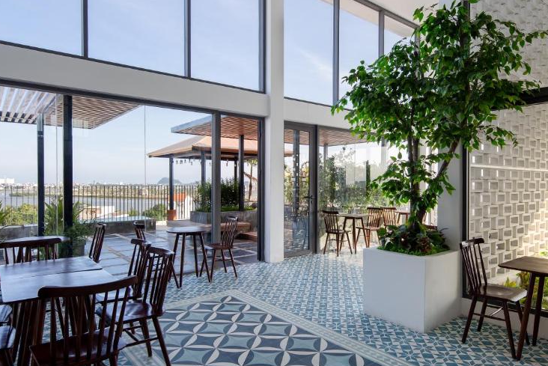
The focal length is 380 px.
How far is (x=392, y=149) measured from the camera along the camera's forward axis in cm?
700

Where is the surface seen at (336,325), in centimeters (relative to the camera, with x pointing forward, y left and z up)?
(361, -61, -137)

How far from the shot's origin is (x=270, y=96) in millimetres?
6272

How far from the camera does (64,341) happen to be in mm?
2249

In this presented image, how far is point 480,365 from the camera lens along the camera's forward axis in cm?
273

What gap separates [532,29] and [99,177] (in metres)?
5.89

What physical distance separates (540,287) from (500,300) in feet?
1.06

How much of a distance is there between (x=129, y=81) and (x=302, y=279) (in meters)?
3.45

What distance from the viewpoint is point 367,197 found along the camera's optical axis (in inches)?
309

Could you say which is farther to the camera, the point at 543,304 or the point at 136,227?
the point at 136,227

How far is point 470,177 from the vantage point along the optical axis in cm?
385

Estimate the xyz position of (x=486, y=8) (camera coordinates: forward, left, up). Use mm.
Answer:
(4014, -2322, 1899)

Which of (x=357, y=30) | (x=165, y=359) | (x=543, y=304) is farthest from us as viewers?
(x=357, y=30)

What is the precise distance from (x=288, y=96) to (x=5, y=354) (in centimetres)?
524

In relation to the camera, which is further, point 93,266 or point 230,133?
point 230,133

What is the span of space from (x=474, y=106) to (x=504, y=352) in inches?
81.4

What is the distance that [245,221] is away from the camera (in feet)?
22.2

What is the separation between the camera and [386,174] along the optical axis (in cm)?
373

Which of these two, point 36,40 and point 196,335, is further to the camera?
point 36,40

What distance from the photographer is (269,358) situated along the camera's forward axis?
9.74 feet

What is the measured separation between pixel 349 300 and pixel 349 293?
0.30 meters

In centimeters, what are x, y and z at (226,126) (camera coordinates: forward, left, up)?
(648, 76, 93)

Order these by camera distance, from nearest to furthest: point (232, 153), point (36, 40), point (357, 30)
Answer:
point (36, 40) < point (232, 153) < point (357, 30)
